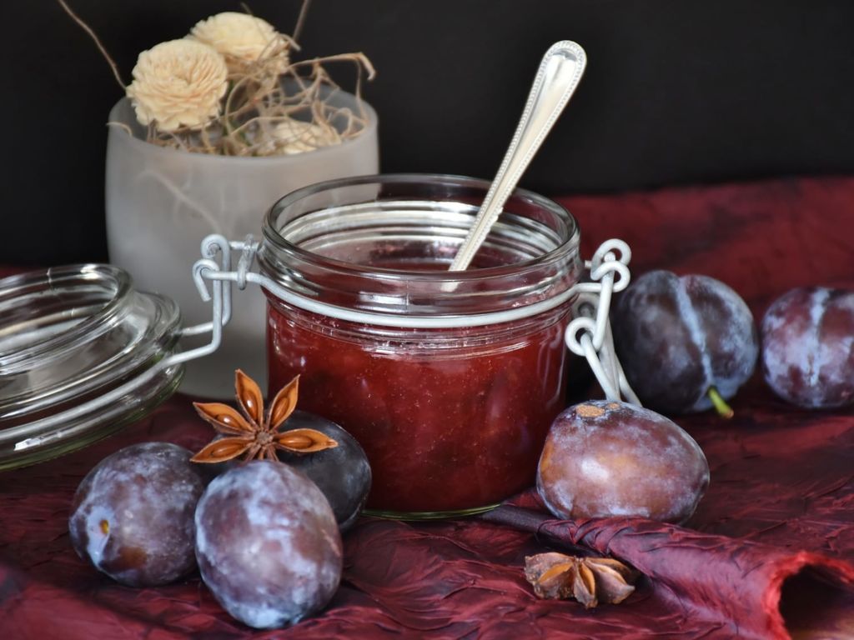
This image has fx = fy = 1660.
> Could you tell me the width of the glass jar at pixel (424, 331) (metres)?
0.095m
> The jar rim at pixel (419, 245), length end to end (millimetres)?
93mm
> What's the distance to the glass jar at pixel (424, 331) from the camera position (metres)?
0.444m
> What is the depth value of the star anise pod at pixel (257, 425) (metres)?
0.440m
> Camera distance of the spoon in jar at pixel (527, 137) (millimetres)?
492mm
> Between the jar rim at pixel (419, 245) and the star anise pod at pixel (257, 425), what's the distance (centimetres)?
9.7cm
